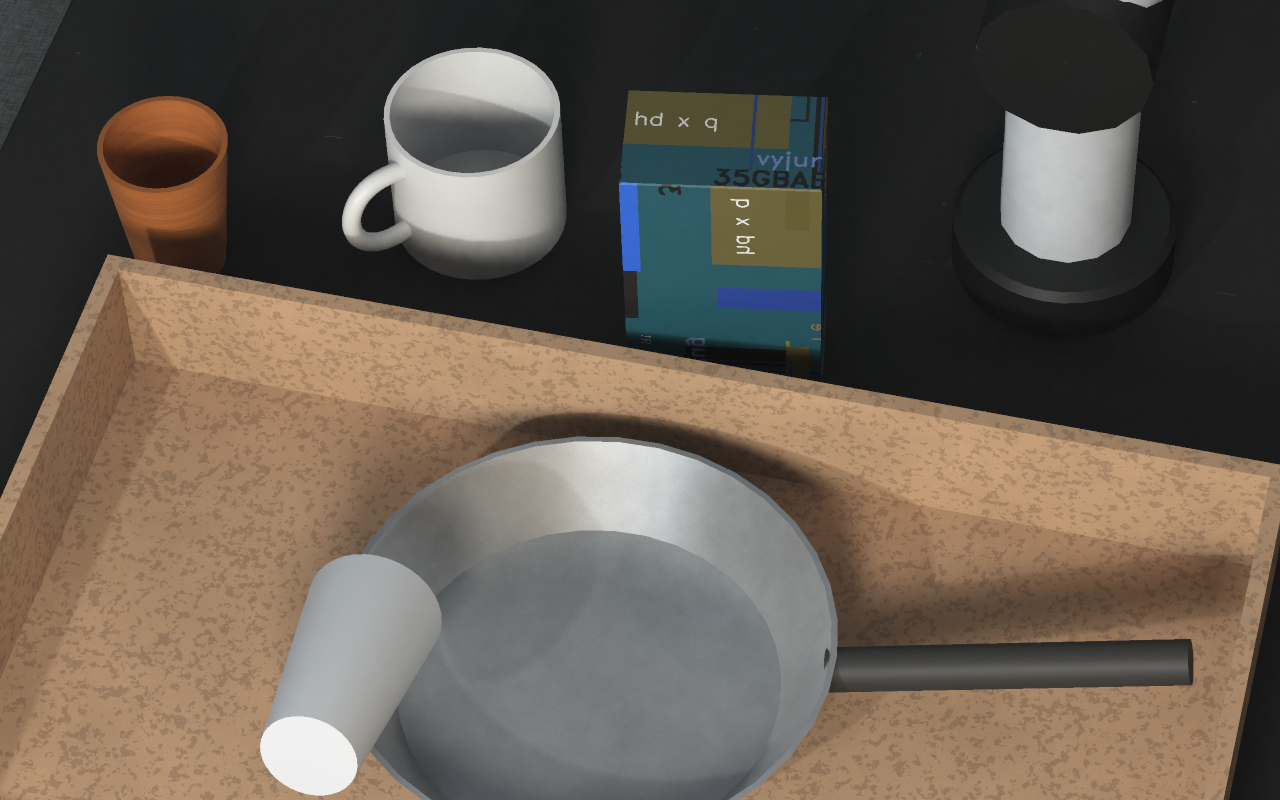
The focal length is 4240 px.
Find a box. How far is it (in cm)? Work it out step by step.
Pixel: (726, 228)
Endpoints: (621, 234), (826, 237)
Span in the image = sqrt((826 - 621)^2 + (237 - 234)^2) = 205 px
Actual span ≈ 9.9 cm
Distance = focal length * actual span / span in the image = 4240 * 9.9 / 205 = 204.8 cm
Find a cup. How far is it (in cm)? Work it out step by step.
Pixel: (169, 180)
Endpoints: (160, 263), (163, 96)
Span in the image = sqrt((163 - 160)^2 + (263 - 96)^2) = 167 px
Actual span ≈ 8.6 cm
Distance = focal length * actual span / span in the image = 4240 * 8.6 / 167 = 218.3 cm
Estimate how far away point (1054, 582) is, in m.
2.084
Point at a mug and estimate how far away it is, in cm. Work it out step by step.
Pixel: (469, 166)
Endpoints: (437, 271), (504, 51)
Span in the image = sqrt((504 - 437)^2 + (271 - 51)^2) = 230 px
Actual span ≈ 12.0 cm
Distance = focal length * actual span / span in the image = 4240 * 12.0 / 230 = 221.2 cm
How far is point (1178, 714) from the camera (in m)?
2.032
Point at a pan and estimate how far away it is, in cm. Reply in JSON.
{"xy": [650, 632], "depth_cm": 206.7}
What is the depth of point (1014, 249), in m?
2.179
